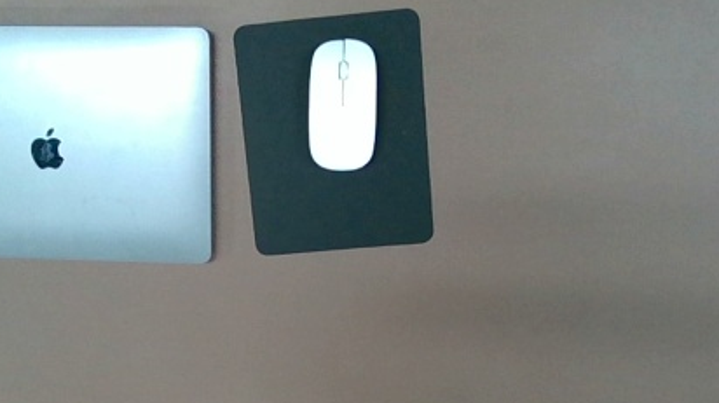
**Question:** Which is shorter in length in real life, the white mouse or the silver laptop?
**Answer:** The white mouse

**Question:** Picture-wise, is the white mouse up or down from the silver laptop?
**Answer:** Up

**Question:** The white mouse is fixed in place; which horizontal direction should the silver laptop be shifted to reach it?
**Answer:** Right

